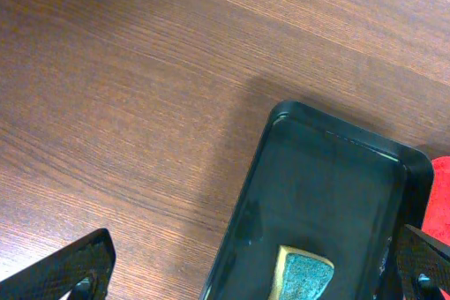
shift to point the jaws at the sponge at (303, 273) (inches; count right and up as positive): [1.9, -6.7]
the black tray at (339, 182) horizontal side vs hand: right
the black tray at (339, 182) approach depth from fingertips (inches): 8.1
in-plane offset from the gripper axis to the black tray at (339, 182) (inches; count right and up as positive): [3.8, -4.6]
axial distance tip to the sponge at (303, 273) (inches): 4.9
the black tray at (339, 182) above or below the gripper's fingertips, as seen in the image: above
